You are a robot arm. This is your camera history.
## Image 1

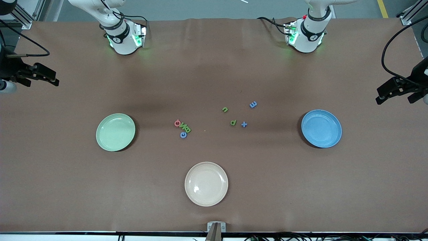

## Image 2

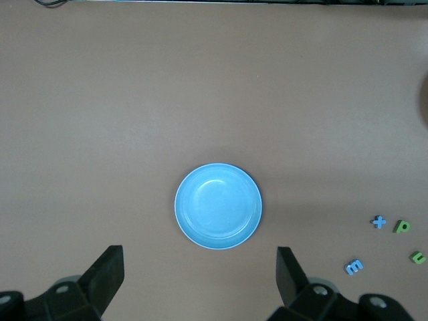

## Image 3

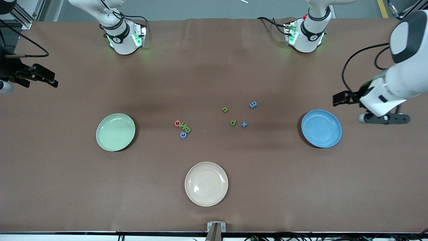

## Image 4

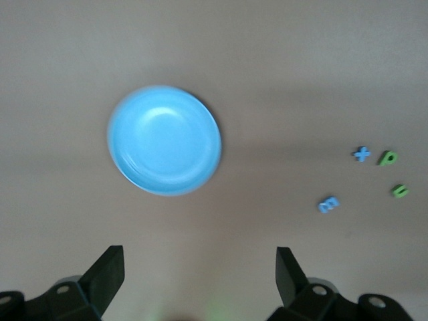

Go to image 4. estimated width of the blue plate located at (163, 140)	20.6 cm
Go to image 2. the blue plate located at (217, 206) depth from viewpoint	61.1 cm
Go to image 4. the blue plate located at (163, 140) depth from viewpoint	48.7 cm
